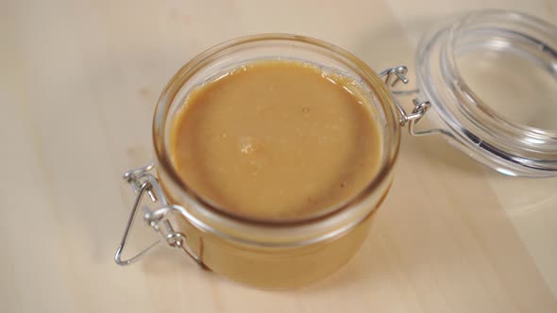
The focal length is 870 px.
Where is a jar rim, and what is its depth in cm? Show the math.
Location: (240, 41)
Opposite edges: (153, 132), (396, 123)
Span in the image = sqrt((396 - 153)**2 + (132 - 123)**2) = 243 px
Real span ~ 8.2 cm
Distance from the camera = focal length * real span / span in the image = 870 * 8.2 / 243 = 29.4 cm
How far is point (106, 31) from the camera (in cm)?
38.6
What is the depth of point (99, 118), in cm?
35.7
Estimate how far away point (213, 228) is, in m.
0.277
